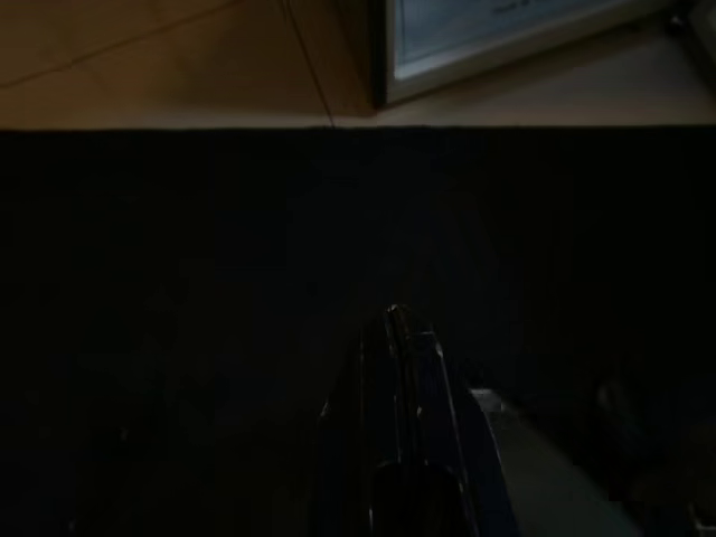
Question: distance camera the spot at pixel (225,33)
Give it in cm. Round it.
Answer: 87 centimeters.

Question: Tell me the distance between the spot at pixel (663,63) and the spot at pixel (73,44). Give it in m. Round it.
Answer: 1.17 meters.

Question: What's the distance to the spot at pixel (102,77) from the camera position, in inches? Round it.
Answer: 34 inches.

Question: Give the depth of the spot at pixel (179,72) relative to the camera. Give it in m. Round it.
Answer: 0.85 meters.

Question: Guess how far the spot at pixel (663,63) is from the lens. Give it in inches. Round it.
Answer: 36 inches.

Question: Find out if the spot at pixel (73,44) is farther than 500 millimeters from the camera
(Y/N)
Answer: Y.

